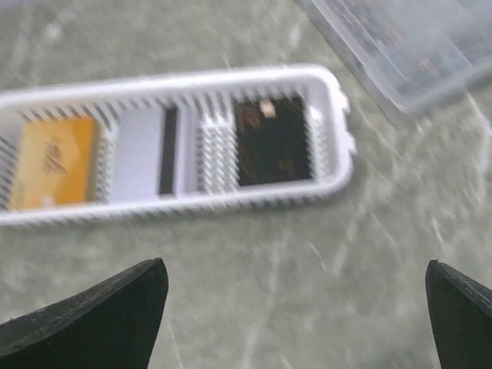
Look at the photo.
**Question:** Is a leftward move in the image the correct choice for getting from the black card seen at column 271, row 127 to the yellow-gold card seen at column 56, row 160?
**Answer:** yes

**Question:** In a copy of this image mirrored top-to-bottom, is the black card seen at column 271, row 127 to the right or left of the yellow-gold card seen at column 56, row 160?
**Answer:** right

